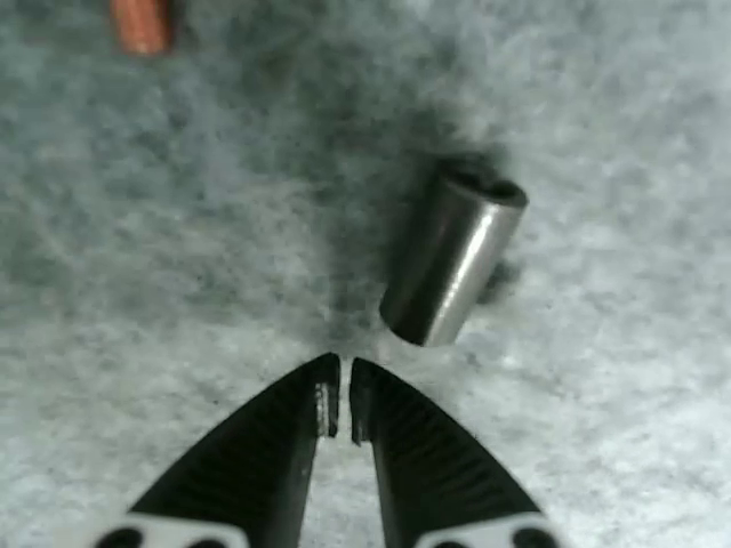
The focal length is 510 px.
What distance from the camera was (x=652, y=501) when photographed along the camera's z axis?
0.158 meters

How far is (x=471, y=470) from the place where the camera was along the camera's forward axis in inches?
3.58

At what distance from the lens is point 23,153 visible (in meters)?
0.097

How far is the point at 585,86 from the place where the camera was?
90 mm

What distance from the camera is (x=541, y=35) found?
85mm

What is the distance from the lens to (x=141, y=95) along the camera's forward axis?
9.1 centimetres

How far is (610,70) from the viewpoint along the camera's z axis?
0.290 ft

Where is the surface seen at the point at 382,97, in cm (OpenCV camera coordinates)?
(0.1, -3.1, 9.1)

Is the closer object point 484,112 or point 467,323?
point 484,112

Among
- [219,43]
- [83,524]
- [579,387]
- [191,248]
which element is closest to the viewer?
[219,43]

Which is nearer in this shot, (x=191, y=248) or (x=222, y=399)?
(x=191, y=248)

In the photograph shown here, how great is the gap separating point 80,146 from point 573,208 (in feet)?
0.312

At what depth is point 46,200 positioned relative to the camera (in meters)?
0.102

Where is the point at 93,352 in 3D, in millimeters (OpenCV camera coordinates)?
(-69, 19, 125)

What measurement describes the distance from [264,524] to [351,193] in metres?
0.060

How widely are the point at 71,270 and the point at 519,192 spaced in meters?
0.095

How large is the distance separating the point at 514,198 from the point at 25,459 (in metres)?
0.154

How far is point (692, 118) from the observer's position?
0.093 meters

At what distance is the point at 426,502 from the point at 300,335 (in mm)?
51

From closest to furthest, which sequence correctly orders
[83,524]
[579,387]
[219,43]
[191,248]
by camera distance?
1. [219,43]
2. [191,248]
3. [579,387]
4. [83,524]

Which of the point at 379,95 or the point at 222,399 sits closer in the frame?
the point at 379,95

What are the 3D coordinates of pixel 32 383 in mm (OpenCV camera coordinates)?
(-88, 28, 131)

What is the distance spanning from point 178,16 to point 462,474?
9.0cm
